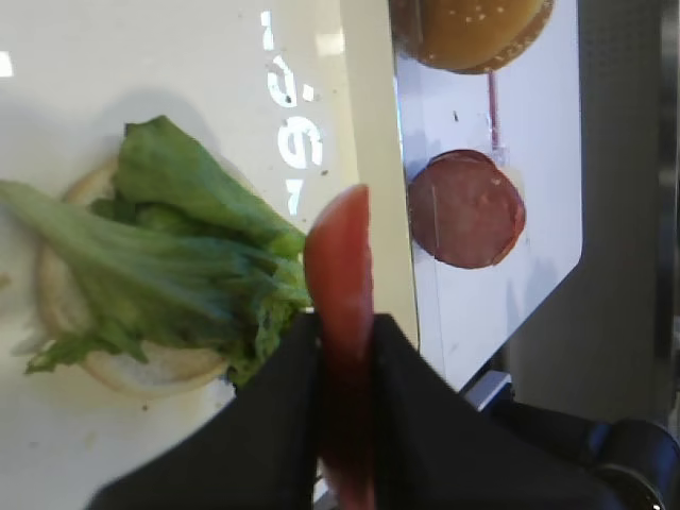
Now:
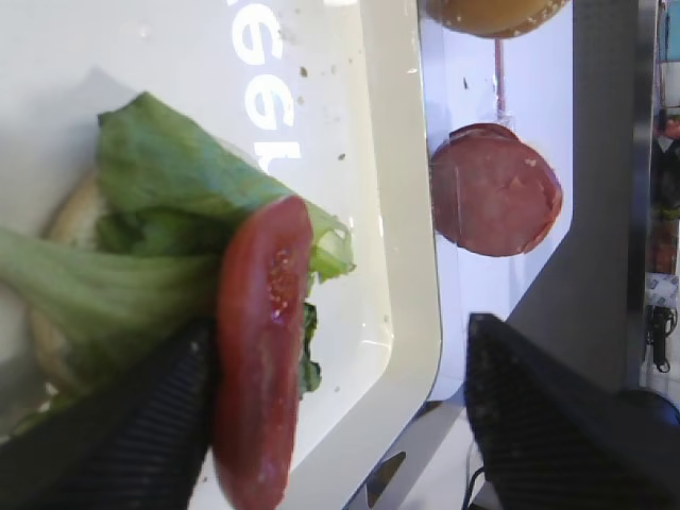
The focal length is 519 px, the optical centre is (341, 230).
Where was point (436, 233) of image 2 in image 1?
[415, 247]
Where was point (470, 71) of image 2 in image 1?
[460, 105]
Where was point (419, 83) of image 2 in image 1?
[395, 113]
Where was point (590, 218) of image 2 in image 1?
[612, 257]
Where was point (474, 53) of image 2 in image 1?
[465, 89]
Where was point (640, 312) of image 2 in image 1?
[668, 357]
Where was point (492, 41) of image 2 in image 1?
[485, 79]
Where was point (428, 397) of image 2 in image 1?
hidden
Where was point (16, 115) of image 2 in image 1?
[60, 122]
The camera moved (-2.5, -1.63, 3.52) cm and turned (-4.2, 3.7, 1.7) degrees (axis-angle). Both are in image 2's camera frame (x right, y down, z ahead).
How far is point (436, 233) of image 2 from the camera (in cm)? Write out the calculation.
Match in image 1: (415, 247)
Lens distortion: small
Corrected for the turn = (415, 247) rotated by (4.2, -3.7, -1.7) degrees = (381, 207)
Parallax in x = 381 - 436 = -55 px
Pixels from centre = 381 - 341 = 40 px
Depth = (focal length * move right - pixels from centre * move ahead) / parallax = (519 * (-2.5) - 40 * 3.52) / (-55) = (-1297.5 - 140.8) / (-55) = -1438.3 / (-55) = 26.2 cm
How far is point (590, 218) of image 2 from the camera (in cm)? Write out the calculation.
Match in image 1: (612, 257)
Lens distortion: small
Corrected for the turn = (612, 257) rotated by (4.2, -3.7, -1.7) degrees = (571, 211)
Parallax in x = 571 - 590 = -19 px
Pixels from centre = 571 - 341 = 230 px
Depth = (focal length * move right - pixels from centre * move ahead) / parallax = (519 * (-2.5) - 230 * 3.52) / (-19) = (-1297.5 - 809.6) / (-19) = -2107.1 / (-19) = 110.9 cm
